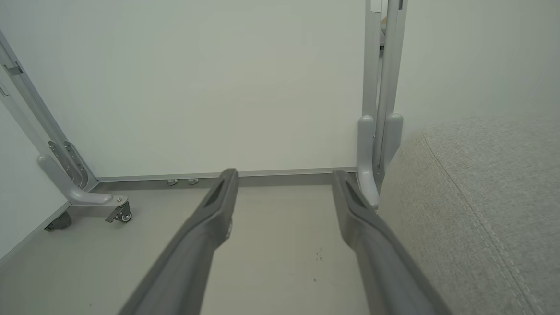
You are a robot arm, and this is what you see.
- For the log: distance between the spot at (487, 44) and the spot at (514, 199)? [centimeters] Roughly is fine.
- 47 cm
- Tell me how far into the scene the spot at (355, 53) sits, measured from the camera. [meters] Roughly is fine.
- Depth: 0.53 m.
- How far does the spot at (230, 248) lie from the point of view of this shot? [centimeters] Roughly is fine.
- I'd say 60 cm.
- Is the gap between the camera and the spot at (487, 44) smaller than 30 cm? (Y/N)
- N
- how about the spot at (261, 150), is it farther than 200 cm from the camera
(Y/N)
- N
